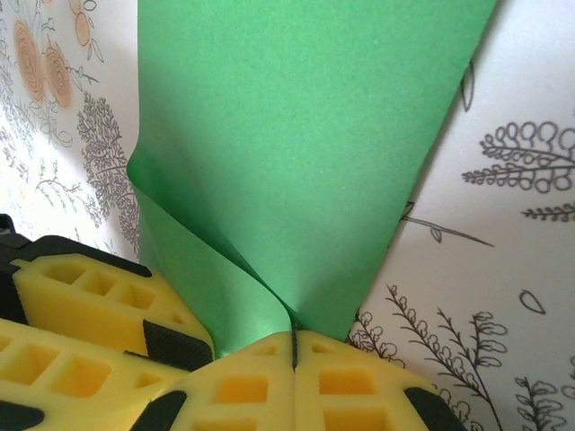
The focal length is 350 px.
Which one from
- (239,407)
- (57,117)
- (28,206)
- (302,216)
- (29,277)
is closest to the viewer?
(239,407)

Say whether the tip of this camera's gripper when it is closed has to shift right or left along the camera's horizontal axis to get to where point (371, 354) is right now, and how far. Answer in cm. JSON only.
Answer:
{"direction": "right", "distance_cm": 1.8}

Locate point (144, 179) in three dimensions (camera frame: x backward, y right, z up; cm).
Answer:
(-12.6, -5.2, 1.3)

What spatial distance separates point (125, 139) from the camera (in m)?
0.134

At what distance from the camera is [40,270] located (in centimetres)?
10.6

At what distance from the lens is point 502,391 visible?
6.2 cm

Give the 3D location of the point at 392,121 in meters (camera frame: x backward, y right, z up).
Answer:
(-0.061, 0.018, 0.016)

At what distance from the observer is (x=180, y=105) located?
0.101 m

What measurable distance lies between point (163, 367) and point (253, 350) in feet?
0.095

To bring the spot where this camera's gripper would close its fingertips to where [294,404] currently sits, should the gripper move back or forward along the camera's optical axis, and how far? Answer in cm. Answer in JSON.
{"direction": "back", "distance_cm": 3.4}

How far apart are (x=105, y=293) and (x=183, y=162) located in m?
0.052

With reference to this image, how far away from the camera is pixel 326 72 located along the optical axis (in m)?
0.067

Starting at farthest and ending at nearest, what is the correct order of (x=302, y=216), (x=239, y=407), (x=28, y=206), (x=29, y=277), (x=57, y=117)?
(x=28, y=206), (x=57, y=117), (x=29, y=277), (x=302, y=216), (x=239, y=407)

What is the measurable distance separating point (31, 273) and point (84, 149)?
8.0cm

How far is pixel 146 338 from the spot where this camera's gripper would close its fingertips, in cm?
4.6

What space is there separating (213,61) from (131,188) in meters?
0.076

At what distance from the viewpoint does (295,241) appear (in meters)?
0.085

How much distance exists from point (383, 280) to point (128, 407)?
0.208 feet

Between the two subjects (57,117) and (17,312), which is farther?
(57,117)

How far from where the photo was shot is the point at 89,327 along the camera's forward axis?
10.5 centimetres

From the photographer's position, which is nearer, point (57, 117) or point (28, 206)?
point (57, 117)

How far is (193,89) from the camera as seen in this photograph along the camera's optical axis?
9.6cm

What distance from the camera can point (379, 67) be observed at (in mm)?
60

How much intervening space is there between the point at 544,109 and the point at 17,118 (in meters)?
0.289

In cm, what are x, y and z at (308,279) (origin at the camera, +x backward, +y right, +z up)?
(-8.5, 0.4, -1.6)

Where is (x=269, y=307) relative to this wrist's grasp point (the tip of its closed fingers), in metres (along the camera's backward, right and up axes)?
(-0.003, -0.007, 0.010)

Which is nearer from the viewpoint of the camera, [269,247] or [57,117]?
[269,247]
